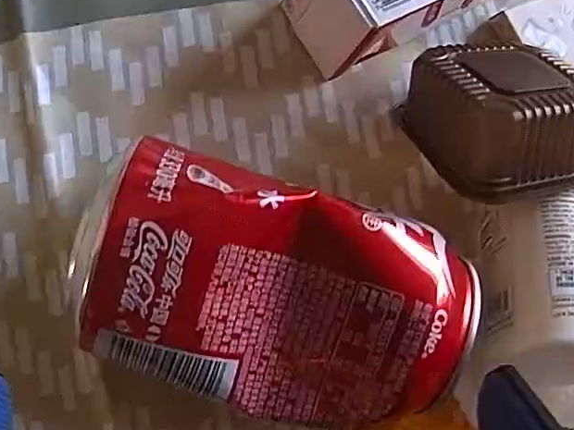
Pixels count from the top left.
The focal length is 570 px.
Input: In this image, is the red cola can narrower than 50 millimetres? Write 1 for yes and 0 for no.
Output: 0
Input: What's the depth of the red cola can in this frame? Tell me briefly.
Output: 147 millimetres from the camera.
